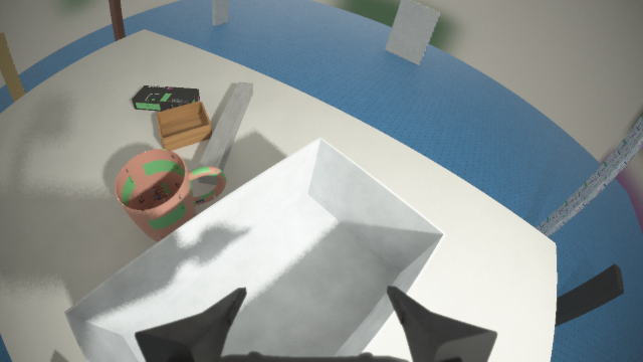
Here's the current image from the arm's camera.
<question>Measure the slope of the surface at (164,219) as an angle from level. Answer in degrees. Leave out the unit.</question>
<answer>88</answer>
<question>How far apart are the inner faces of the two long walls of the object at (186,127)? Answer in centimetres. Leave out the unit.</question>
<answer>7</answer>
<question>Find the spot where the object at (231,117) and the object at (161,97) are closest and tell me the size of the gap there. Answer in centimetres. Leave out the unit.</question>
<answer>7</answer>
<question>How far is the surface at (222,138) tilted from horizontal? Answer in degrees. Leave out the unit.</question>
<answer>1</answer>
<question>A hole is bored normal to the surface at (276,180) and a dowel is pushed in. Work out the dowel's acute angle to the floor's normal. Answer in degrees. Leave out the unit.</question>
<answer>90</answer>
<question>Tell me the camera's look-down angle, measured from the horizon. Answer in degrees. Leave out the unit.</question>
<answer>49</answer>
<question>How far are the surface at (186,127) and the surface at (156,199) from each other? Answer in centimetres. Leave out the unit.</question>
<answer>15</answer>
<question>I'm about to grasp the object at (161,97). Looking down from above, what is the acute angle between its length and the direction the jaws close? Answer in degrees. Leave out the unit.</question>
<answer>3</answer>
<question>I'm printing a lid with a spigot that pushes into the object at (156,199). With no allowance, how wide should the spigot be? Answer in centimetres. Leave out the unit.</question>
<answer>8</answer>
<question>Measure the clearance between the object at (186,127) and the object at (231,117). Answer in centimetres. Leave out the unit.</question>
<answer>1</answer>
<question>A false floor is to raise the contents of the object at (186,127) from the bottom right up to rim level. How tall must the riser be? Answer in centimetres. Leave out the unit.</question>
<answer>2</answer>
